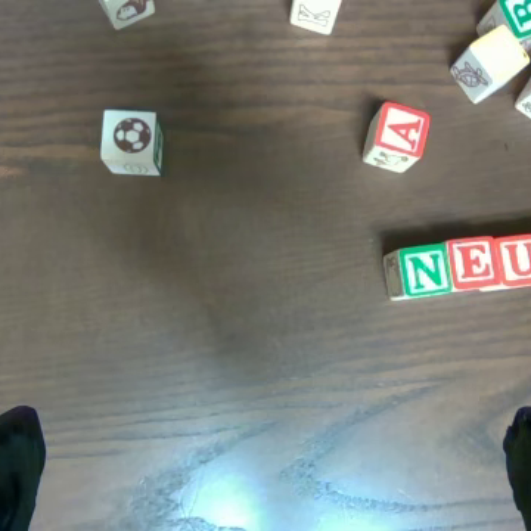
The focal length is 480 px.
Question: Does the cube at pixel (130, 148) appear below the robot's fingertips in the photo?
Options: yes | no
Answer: no

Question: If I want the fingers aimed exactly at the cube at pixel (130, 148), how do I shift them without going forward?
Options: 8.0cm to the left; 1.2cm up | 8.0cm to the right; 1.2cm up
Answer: 8.0cm to the left; 1.2cm up

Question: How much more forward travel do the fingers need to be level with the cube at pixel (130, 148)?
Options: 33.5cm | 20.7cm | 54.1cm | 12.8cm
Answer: 20.7cm

